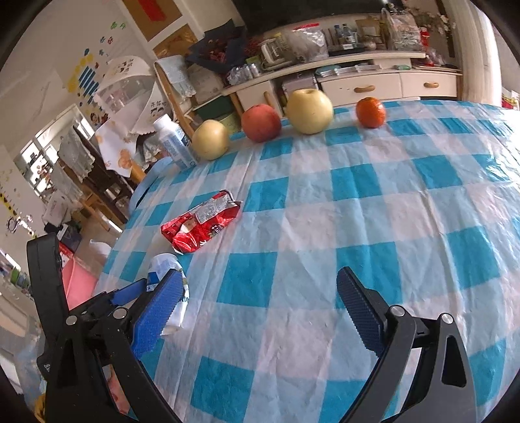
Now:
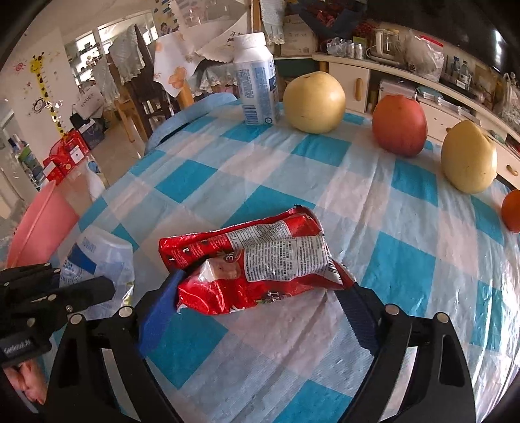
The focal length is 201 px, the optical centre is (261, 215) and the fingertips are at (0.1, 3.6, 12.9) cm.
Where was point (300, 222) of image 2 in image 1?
[218, 194]
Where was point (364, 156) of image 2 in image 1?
[245, 153]
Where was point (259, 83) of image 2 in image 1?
[177, 144]
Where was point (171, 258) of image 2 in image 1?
[168, 232]
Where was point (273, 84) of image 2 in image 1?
[185, 141]
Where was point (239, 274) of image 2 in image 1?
[196, 222]
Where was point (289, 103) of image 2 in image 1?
[197, 148]
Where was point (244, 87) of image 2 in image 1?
[170, 150]
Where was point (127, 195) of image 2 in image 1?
[130, 238]
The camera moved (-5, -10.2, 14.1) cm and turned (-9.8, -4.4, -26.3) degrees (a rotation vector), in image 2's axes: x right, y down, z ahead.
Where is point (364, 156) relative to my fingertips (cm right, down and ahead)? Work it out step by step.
Same point in image 1: (245, 153)
Lens distortion: too large to triangulate
Estimated depth ≈ 19.3 cm
Right of the camera ≈ 11.3 cm
Down from the camera ≈ -6.5 cm
Offset = (right, down, depth) − fingertips = (11.3, -6.5, 19.3) − (0.1, 3.6, 12.9) = (11.2, -10.1, 6.4) cm
If I closed now, would that point be between the fingertips? no
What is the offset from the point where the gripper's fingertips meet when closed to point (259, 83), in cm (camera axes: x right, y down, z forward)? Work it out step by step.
Same point in image 1: (177, 144)
Lens distortion: too large to triangulate
Estimated depth ≈ 21.6 cm
Right of the camera ≈ -0.2 cm
Down from the camera ≈ -16.9 cm
Offset = (right, down, depth) − fingertips = (-0.2, -16.9, 21.6) − (0.1, 3.6, 12.9) = (-0.3, -20.5, 8.7) cm
If I closed now, would that point be between the fingertips? no
